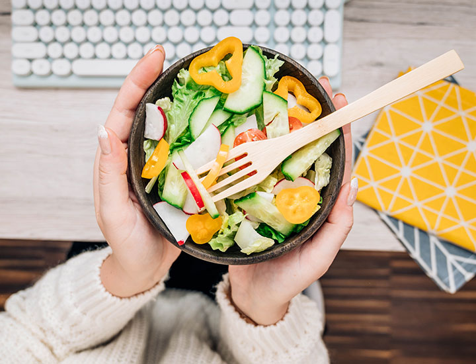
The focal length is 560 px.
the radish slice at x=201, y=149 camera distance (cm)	40.9
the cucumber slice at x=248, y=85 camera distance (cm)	41.2
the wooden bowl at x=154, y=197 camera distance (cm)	43.4
